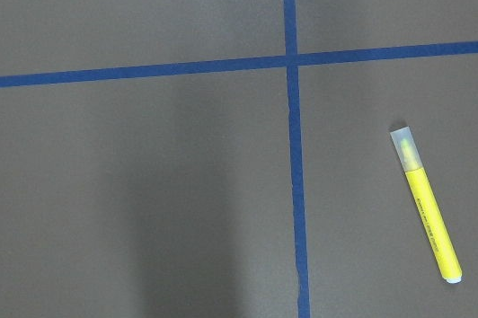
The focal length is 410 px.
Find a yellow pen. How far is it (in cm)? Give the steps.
Pixel: (415, 172)
Edge pixels: (398, 129), (455, 282)
Span in pixels = √((455 - 398)² + (282 - 129)²) = 163 px
Actual span ≈ 13.4 cm
Distance from the camera = focal length · actual span / span in pixels = 410 · 13.4 / 163 = 33.7 cm
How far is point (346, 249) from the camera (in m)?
0.36
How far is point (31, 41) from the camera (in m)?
0.38
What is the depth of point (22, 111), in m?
0.38
